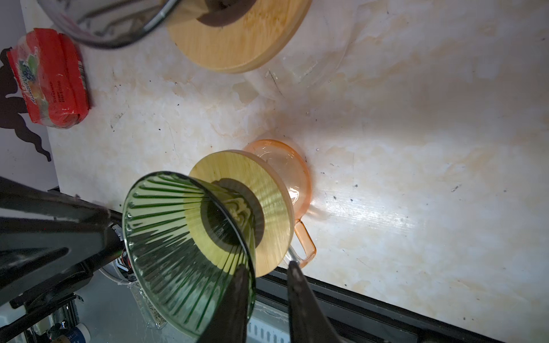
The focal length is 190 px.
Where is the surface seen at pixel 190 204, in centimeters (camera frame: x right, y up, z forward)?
(-6.0, -3.1, 15.3)

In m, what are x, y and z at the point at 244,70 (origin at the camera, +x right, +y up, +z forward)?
(-0.012, 0.050, 0.110)

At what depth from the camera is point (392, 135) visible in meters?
0.185

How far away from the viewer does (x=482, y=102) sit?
15.6 centimetres

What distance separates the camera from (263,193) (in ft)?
0.458

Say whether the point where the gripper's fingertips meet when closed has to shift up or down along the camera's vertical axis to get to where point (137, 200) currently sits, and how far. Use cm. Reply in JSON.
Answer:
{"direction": "up", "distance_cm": 2.9}

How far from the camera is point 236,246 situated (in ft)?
0.521

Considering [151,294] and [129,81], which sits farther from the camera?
[129,81]

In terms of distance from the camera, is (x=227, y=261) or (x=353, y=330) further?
(x=353, y=330)

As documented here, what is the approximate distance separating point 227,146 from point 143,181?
15.8 cm

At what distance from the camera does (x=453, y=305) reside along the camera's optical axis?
7.49 inches

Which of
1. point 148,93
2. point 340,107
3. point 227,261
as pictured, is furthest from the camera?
point 148,93

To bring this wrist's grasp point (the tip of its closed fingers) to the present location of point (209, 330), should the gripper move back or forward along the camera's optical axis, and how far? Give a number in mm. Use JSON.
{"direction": "back", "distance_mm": 36}

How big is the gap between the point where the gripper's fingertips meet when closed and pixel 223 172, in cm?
7.8

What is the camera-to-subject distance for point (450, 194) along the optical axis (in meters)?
0.175

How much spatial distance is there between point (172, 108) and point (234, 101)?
0.111 m

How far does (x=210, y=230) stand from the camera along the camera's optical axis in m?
0.164

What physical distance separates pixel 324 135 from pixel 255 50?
0.437ft

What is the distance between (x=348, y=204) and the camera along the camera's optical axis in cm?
21.3

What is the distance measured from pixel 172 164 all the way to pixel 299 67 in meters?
0.238

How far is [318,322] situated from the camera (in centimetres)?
6.0

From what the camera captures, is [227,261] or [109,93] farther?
[109,93]

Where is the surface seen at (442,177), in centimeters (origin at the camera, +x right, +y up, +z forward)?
(16.1, -1.2, 17.6)

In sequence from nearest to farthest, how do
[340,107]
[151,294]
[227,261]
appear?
[151,294] → [227,261] → [340,107]

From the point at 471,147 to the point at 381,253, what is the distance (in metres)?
0.124

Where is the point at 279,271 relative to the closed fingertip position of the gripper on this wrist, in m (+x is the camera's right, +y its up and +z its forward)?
(0.019, -0.091, 0.173)

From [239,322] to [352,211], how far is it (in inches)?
6.97
